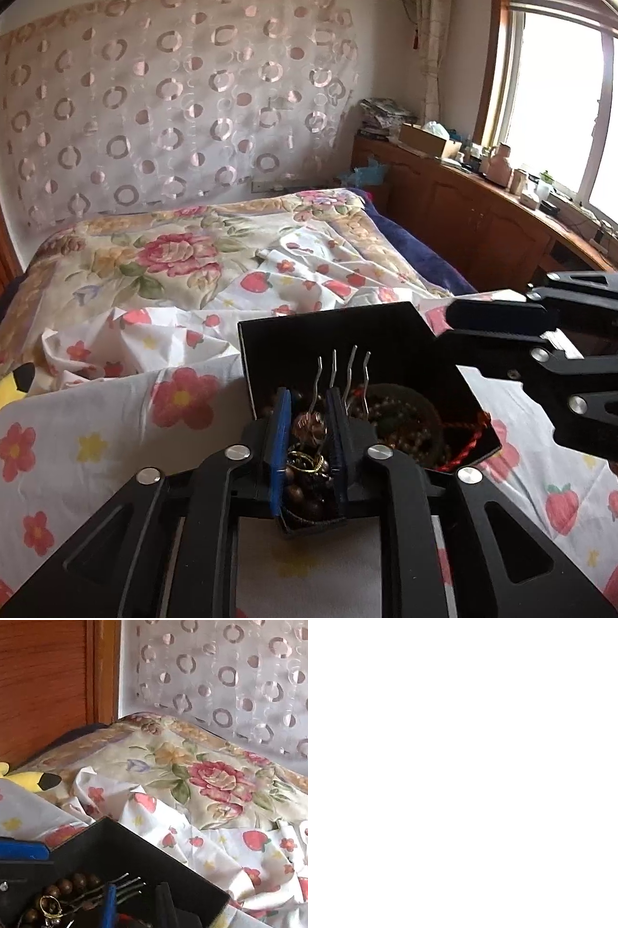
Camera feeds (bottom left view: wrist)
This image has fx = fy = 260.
### Estimate the distance between the camera and the spot at pixel <45, 744>. Give it in inches.
41.1

### Say the depth of the spot at pixel <101, 648>. Give it in inches.
44.6

### I need the actual distance from the spot at pixel <7, 723> to the spot at pixel <253, 620>, not the on-screen one. Give it in inches.
62.5

### What is the depth value of the spot at pixel <267, 747>, in inches?
70.4

### Judging from the image, how far is the spot at pixel <46, 746> from the spot at pixel <45, 744>, in inches?
0.4

### whats closer to the camera the spot at pixel <7, 723> or the spot at pixel <253, 620>
spot at pixel <7, 723>

